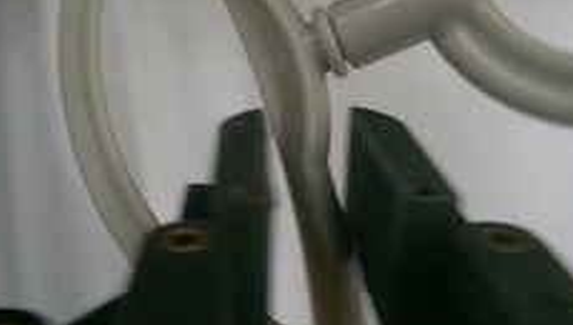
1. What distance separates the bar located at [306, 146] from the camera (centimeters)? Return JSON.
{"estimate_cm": 9.2}
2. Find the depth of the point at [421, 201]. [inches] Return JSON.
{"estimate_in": 2.9}
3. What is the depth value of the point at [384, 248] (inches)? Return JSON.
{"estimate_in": 3.1}
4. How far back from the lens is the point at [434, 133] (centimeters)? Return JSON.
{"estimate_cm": 28.9}
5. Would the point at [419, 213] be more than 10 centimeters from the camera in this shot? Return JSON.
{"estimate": false}
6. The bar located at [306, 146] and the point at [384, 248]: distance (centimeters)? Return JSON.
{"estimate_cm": 2.2}
